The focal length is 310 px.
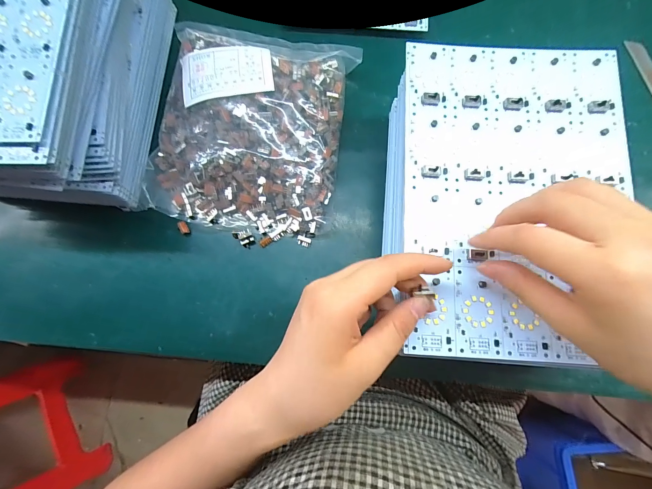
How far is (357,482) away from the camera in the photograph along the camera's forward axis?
0.521ft

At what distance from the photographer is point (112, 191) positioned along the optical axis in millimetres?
279

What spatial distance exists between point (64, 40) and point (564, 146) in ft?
1.219

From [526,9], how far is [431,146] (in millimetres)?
278

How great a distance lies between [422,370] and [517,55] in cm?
34.2

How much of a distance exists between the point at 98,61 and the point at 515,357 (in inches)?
15.23

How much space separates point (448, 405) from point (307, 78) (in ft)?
1.310

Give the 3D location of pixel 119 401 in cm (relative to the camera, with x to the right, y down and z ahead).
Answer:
(-61.1, 46.5, 91.2)

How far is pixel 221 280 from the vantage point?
0.301 m

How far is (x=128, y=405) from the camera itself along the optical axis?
3.062ft

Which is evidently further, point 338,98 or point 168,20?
point 168,20

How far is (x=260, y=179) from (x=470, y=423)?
1.212 feet

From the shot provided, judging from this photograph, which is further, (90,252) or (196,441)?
(90,252)

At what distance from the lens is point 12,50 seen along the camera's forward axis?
8.41 inches

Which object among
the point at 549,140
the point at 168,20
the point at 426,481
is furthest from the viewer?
the point at 168,20

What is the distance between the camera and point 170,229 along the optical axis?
0.302m

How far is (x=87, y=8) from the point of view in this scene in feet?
0.784

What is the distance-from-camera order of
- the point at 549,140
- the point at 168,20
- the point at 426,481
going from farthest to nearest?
the point at 168,20, the point at 549,140, the point at 426,481

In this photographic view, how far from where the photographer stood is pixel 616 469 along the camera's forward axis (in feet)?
2.641

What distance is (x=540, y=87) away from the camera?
0.242m

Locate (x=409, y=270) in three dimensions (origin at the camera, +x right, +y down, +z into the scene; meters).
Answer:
(0.046, 0.014, 0.169)

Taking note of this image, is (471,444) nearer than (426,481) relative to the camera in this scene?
No

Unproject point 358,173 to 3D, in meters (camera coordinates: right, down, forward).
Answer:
(0.034, -0.073, 0.320)
